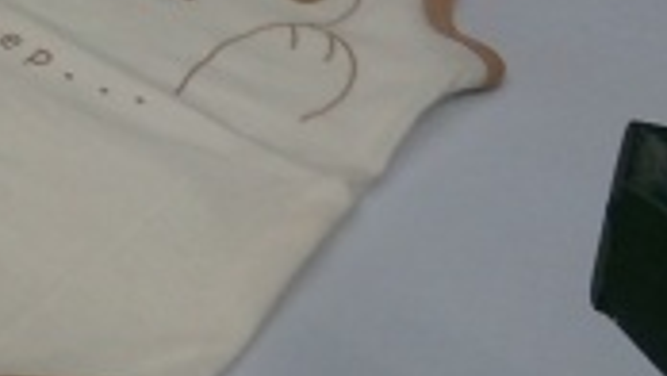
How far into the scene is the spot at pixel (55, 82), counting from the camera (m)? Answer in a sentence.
The spot at pixel (55, 82) appears at a camera distance of 0.271 metres.
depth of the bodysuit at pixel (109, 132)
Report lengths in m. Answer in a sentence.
Measured from the camera, the bodysuit at pixel (109, 132) is 0.255 metres away.
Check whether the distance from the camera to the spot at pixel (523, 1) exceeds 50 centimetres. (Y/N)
N.
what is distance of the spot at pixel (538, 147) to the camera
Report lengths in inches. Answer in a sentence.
The camera is separated from the spot at pixel (538, 147) by 11.4 inches.
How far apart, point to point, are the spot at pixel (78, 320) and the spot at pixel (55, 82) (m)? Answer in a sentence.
As the crow flies, the spot at pixel (78, 320) to the spot at pixel (55, 82) is 0.102 metres.
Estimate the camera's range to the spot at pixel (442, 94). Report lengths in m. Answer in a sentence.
Seen from the camera, the spot at pixel (442, 94) lies at a depth of 0.297 metres.
